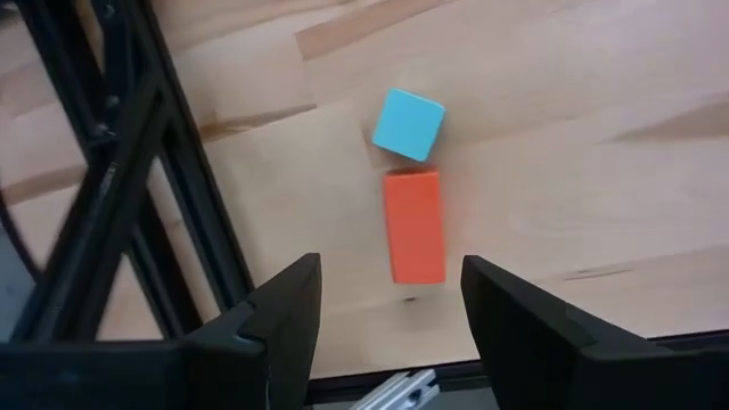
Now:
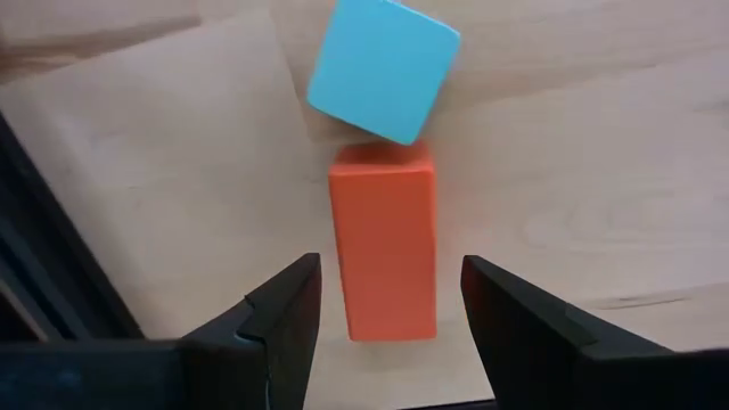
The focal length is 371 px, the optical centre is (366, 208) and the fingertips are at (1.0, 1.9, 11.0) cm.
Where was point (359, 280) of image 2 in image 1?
[398, 244]
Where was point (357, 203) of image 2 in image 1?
[396, 195]
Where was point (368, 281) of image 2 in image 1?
[404, 245]
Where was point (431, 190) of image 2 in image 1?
[436, 187]
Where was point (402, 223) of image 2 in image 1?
[422, 207]
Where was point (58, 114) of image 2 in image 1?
[235, 156]
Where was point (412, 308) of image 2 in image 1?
[430, 262]
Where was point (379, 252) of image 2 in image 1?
[409, 226]
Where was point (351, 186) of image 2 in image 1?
[393, 185]
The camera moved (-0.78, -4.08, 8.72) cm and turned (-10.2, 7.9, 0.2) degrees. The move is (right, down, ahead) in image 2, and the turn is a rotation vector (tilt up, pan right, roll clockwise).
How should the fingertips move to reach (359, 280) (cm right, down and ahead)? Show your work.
In image 1: (398, 244)
Lens distortion: small
Without the rotation = (398, 244) rotated by (10.2, -7.9, -0.2) degrees = (347, 178)
Disparity in y = 178 − 280 = -102 px
Pixels from centre = 178 − 208 = -30 px
Depth = (focal length × move down − pixels from centre × move ahead) / disparity = (371 × (-4.08) − (-30) × 8.72) / (-102) = (-1513.68 − (-261.6)) / (-102) = -1252.08 / (-102) = 12.3 cm
Right of the camera = (x − centre x) × depth / focal length = (359 − 366) × 12.3 / 371 = -0.2 cm
Down from the camera = (y − centre y) × depth / focal length = (280 − 208) × 12.3 / 371 = 2.4 cm
From the fingertips = (right, down, depth) − fingertips = (-0.2, 2.4, 12.3) − (1.0, 1.9, 11.0) = (-1.2, 0.5, 1.3) cm
Would the fingertips close on that exact spot? maybe
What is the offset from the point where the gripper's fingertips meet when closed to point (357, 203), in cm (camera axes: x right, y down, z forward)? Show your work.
In image 1: (396, 195)
Lens distortion: small
Without the rotation = (396, 195) rotated by (10.2, -7.9, -0.2) degrees = (345, 128)
Disparity in y = 128 − 203 = -75 px
Pixels from centre = 128 − 208 = -80 px
Depth = (focal length × move down − pixels from centre × move ahead) / disparity = (371 × (-4.08) − (-80) × 8.72) / (-75) = (-1513.68 − (-697.6)) / (-75) = -816.08 / (-75) = 10.9 cm
Right of the camera = (x − centre x) × depth / focal length = (357 − 366) × 10.9 / 371 = -0.3 cm
Down from the camera = (y − centre y) × depth / focal length = (203 − 208) × 10.9 / 371 = -0.1 cm
From the fingertips = (right, down, depth) − fingertips = (-0.3, -0.1, 10.9) − (1.0, 1.9, 11.0) = (-1.3, -2.0, -0.1) cm
Would the fingertips close on that exact spot? no
